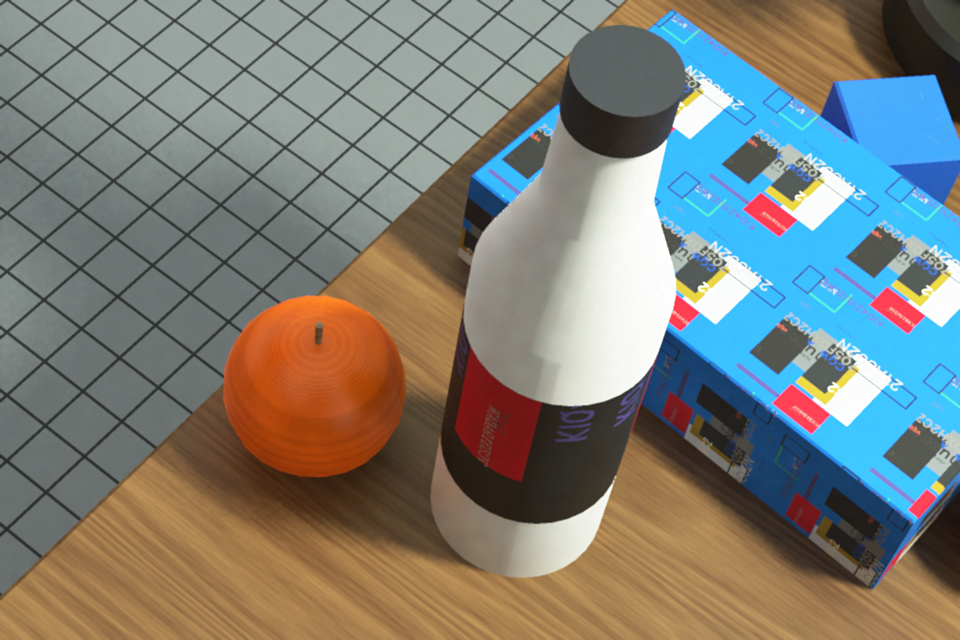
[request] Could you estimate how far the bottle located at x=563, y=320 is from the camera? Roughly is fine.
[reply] ~562 millimetres
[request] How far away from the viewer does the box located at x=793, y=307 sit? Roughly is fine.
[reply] ~696 millimetres
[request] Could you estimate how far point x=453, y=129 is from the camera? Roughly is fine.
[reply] ~1578 millimetres
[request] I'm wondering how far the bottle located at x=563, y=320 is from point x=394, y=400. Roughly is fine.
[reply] ~124 millimetres
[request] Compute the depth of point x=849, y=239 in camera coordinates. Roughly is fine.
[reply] ~715 millimetres
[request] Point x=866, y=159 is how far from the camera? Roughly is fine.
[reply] ~736 millimetres
